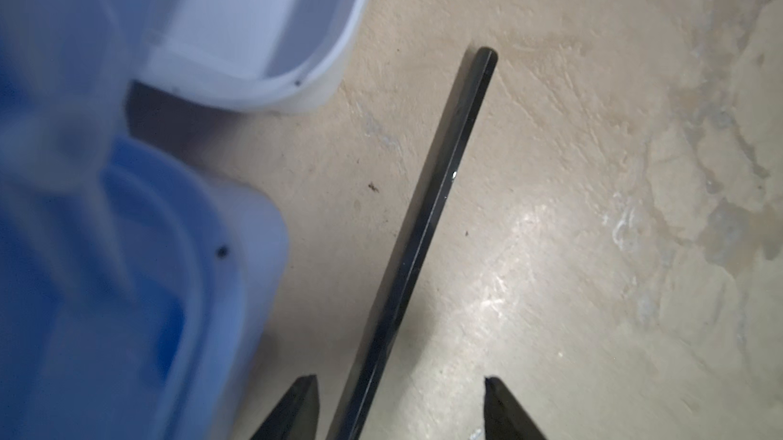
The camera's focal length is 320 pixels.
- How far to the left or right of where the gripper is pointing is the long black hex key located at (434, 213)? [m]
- 0.015 m to the right
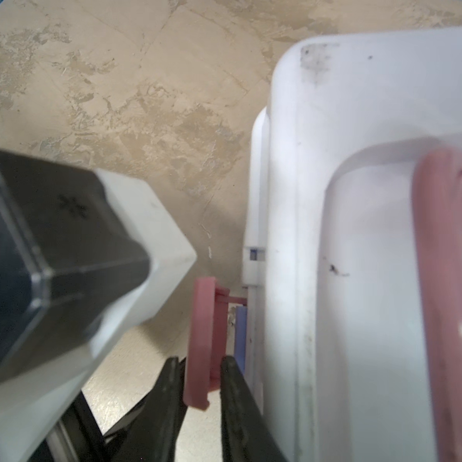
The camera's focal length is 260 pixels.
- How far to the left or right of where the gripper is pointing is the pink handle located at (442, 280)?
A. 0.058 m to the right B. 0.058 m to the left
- A. 0.058 m to the right
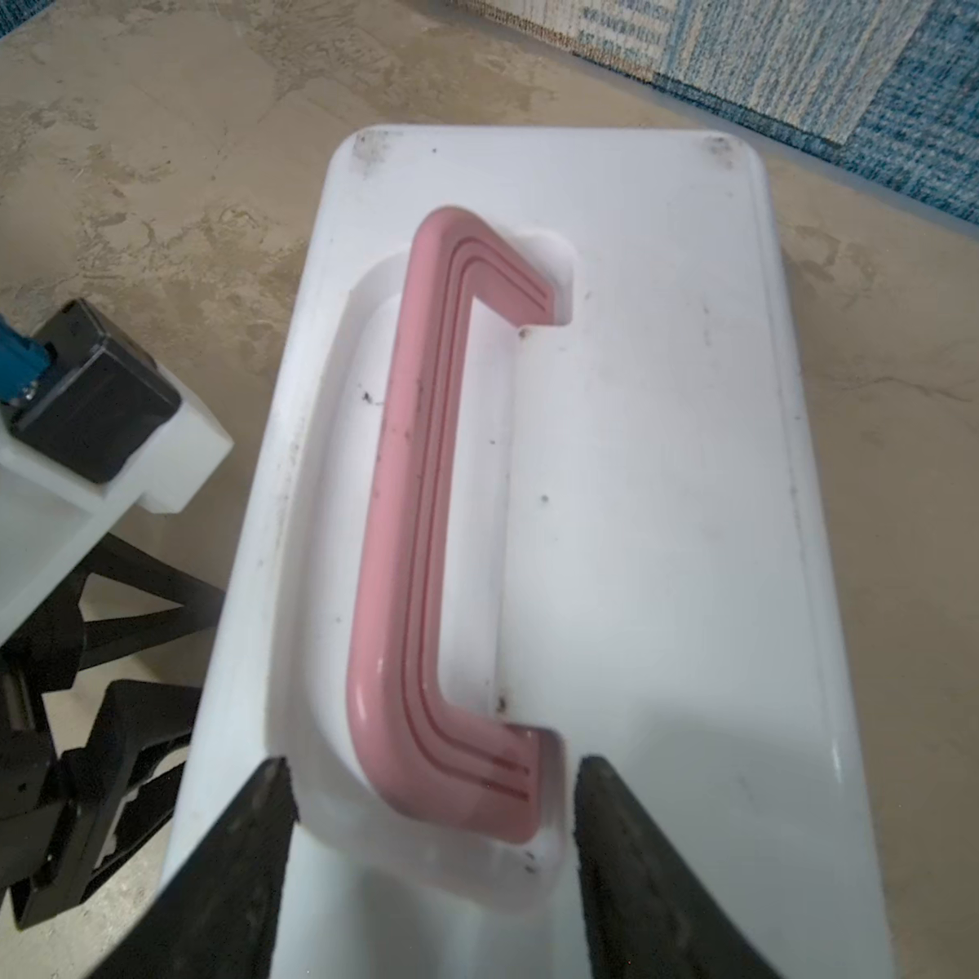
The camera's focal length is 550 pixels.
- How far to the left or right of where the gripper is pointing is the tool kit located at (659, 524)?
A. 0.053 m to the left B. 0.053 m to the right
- B. 0.053 m to the right
